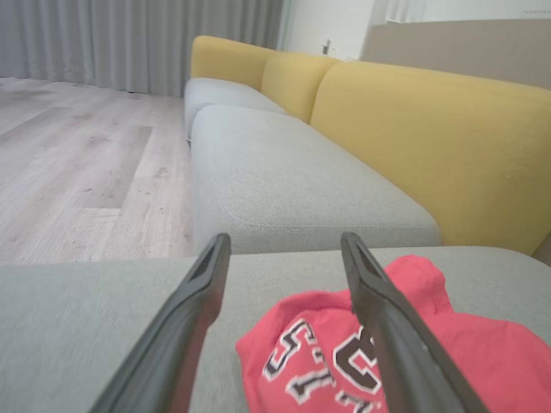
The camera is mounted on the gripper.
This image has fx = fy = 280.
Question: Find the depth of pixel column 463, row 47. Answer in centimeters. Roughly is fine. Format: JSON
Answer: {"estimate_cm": 104}

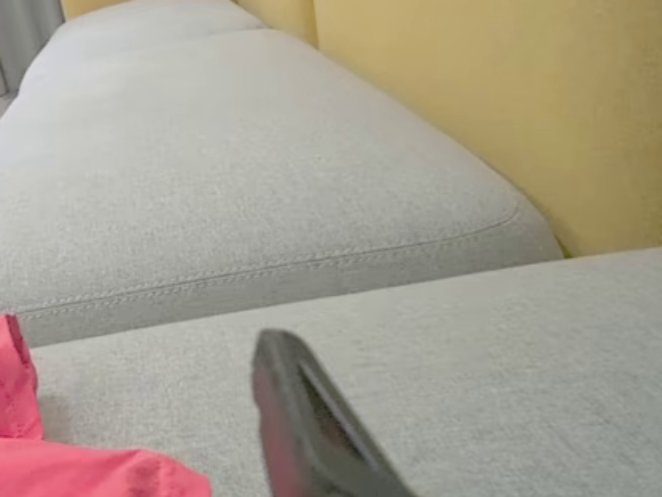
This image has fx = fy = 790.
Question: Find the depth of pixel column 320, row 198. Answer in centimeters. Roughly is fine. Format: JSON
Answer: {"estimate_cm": 64}

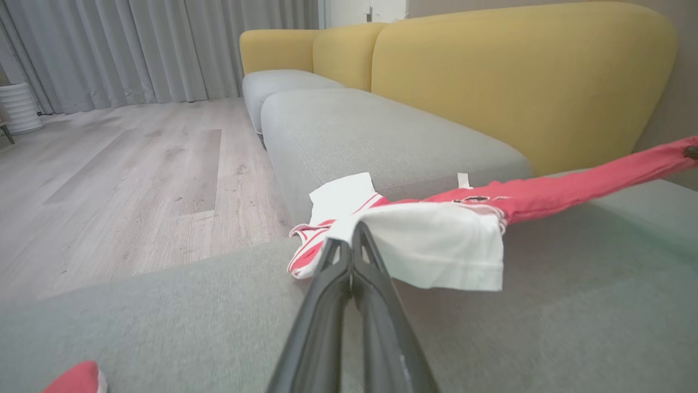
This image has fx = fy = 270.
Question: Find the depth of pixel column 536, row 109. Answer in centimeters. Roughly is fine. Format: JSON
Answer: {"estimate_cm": 66}

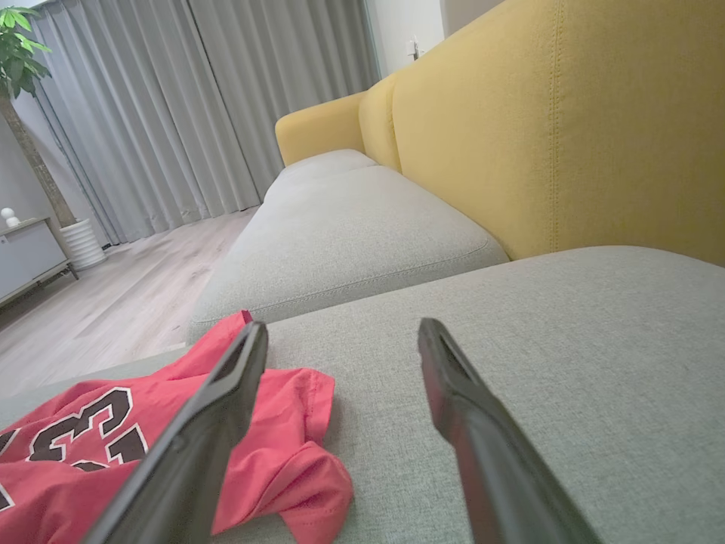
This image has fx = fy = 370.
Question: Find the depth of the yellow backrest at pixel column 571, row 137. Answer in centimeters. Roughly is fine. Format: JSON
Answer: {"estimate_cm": 50}

